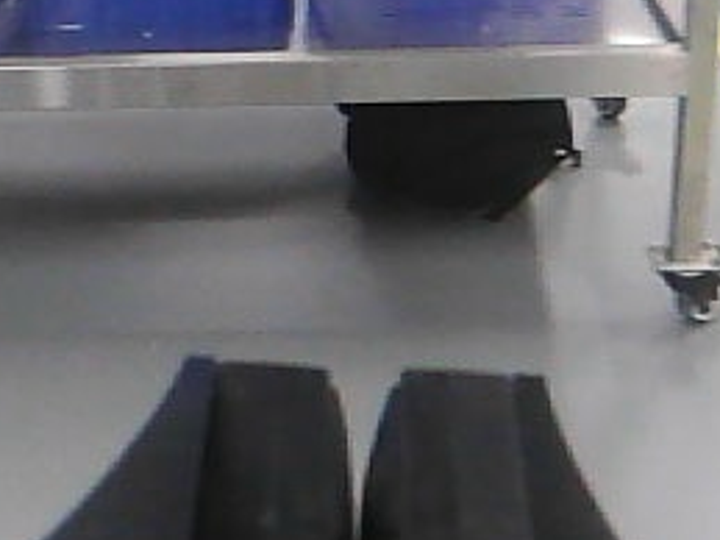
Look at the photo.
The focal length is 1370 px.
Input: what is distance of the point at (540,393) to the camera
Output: I'd estimate 0.115 m.
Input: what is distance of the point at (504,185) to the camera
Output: I'd estimate 2.076 m.
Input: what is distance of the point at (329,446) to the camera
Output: I'd estimate 0.107 m.
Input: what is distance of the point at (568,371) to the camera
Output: I'd estimate 1.729 m.
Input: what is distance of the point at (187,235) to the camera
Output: I'd estimate 2.064 m.
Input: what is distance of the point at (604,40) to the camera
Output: I'd estimate 1.690 m.
